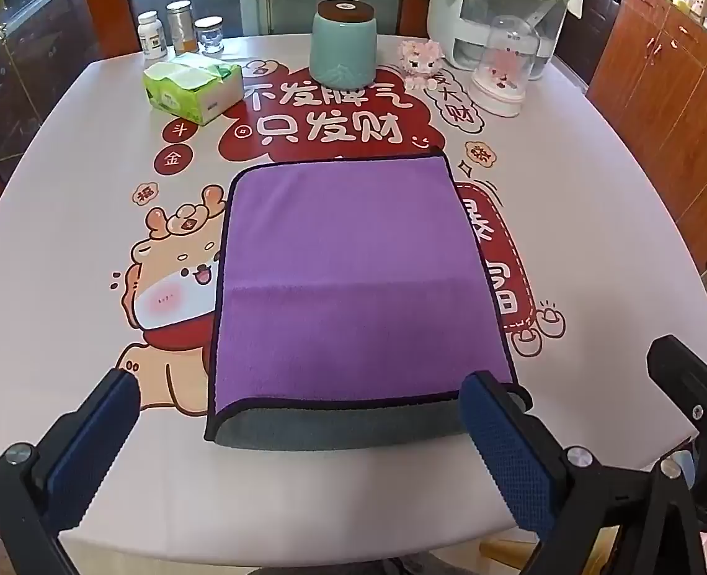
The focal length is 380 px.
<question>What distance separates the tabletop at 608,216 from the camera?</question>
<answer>50.3 cm</answer>
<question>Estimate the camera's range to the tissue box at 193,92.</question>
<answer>44.8 cm</answer>
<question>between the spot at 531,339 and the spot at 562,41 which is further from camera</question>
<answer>The spot at 562,41</answer>
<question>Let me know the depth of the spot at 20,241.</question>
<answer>36.6 cm</answer>
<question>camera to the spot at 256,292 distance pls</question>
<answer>37.0 cm</answer>
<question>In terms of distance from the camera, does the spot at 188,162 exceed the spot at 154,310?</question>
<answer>Yes</answer>
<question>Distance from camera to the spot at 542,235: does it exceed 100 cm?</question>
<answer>No</answer>
